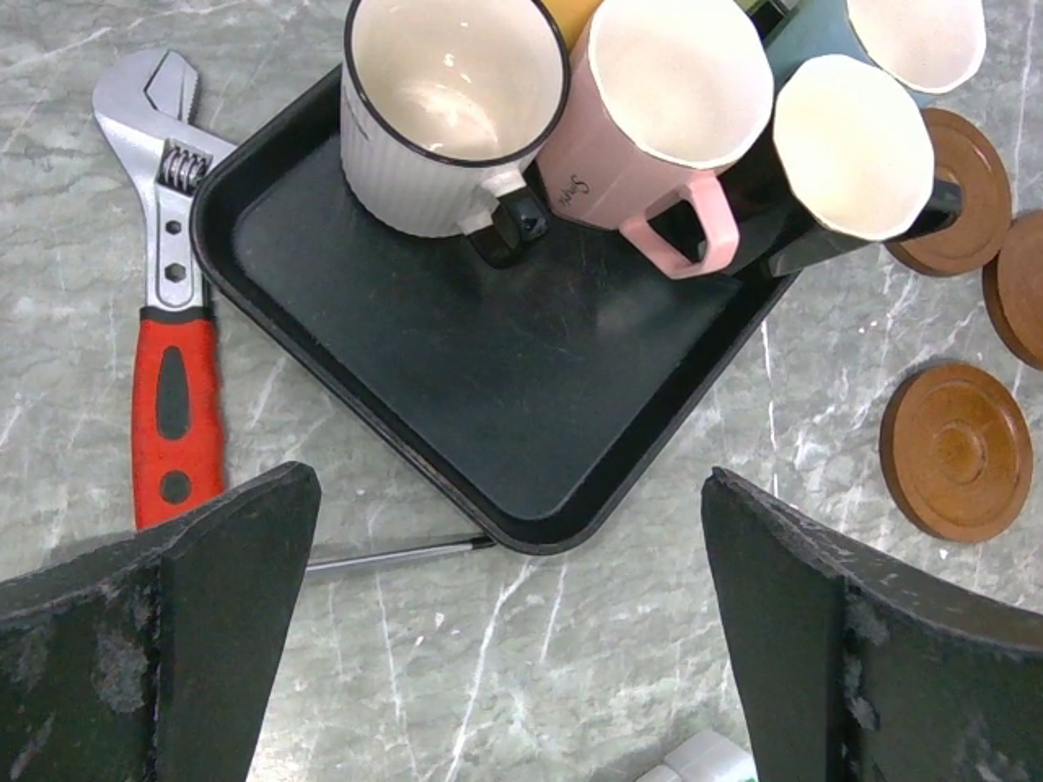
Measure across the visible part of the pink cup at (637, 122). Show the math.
Real size: about 7.5 cm
Opposite edges: (567, 104), (747, 150)
Size in pixels = sqrt((747 - 567)^2 + (150 - 104)^2) = 186 px
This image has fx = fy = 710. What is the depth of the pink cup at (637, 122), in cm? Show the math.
Distance = focal length * real size / size in pixels = 710 * 7.5 / 186 = 28.6 cm
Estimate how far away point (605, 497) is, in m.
0.349
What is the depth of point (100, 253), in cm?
31.4
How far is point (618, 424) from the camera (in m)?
0.374
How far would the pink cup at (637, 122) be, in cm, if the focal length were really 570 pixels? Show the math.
Distance = focal length * real size / size in pixels = 570 * 7.5 / 186 = 23.0 cm
